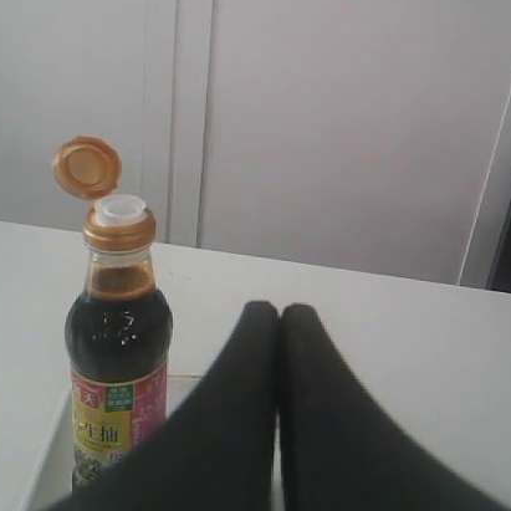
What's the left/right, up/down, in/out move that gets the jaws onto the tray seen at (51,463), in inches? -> 6.7 inches left, 11.4 inches down and 10.5 inches forward
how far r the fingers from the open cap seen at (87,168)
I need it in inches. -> 11.0 inches
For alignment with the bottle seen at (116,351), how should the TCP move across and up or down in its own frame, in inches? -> 3.7 inches left and 5.8 inches down
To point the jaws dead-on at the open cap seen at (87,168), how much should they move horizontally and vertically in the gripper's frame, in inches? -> 4.4 inches left and 1.9 inches down
